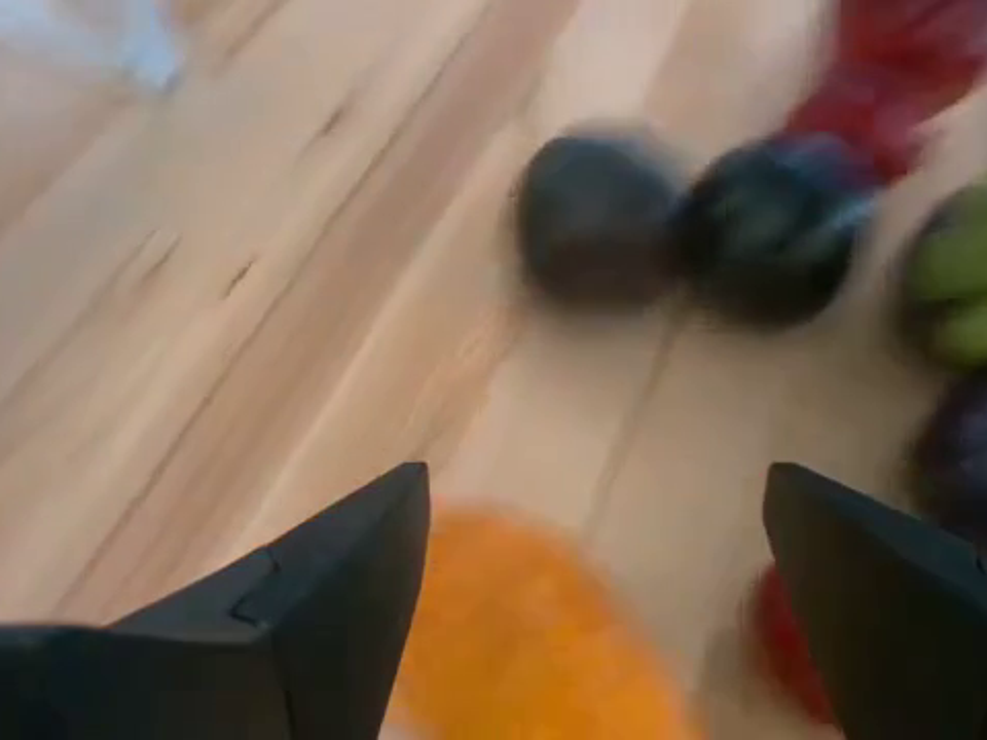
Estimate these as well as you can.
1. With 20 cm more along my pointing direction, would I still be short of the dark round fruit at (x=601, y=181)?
No.
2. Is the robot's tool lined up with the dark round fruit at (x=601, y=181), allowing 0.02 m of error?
No.
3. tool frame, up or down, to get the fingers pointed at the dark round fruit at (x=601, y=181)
Up.
